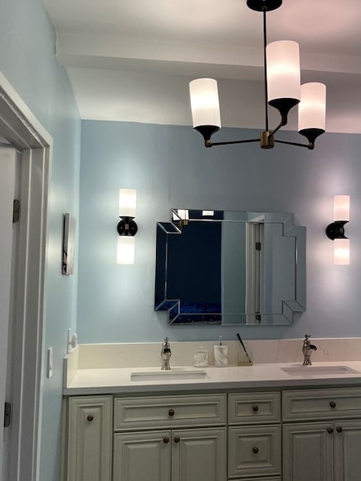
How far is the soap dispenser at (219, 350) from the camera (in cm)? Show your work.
Edge pixels: (221, 336), (221, 367)
Physical size ≈ 20.0 cm
Size in the image = 367 − 336 = 31 px
Focal length ≈ 540 px
Distance = focal length × physical size / size in the image = 540 × 20.0 / 31 = 348.4 cm
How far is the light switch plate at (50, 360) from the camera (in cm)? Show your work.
Edge pixels: (50, 346), (49, 378)
Physical size ≈ 13.6 cm
Size in the image = √((50 − 49)² + (378 − 346)²) = 32 px
Distance = focal length × physical size / size in the image = 540 × 13.6 / 32 = 229.5 cm
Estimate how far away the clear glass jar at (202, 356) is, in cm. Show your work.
Edge pixels: (201, 346), (201, 367)
Physical size ≈ 13.6 cm
Size in the image = 367 − 346 = 21 px
Distance = focal length × physical size / size in the image = 540 × 13.6 / 21 = 349.7 cm
